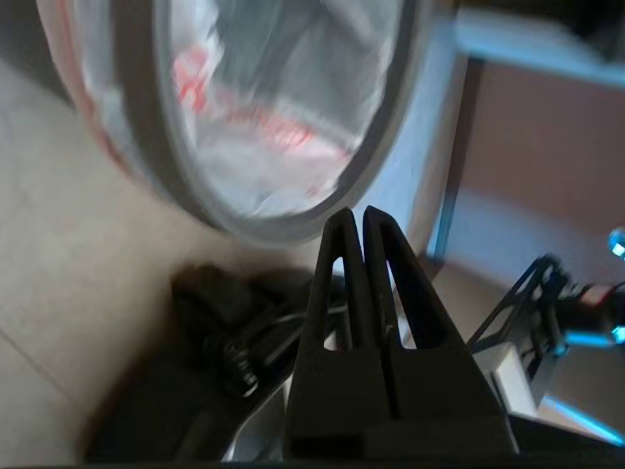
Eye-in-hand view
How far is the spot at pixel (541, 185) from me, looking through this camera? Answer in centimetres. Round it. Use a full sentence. The camera sees the spot at pixel (541, 185) at a depth of 113 centimetres.
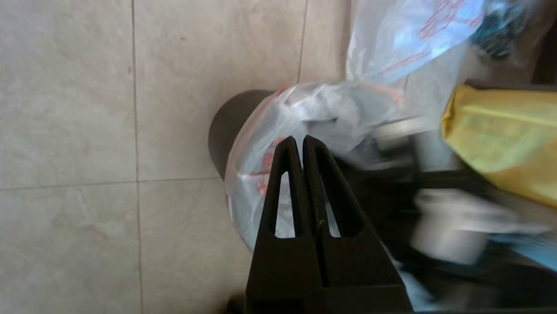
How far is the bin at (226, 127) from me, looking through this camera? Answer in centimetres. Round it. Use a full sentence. The camera sees the bin at (226, 127) at a depth of 49 centimetres.
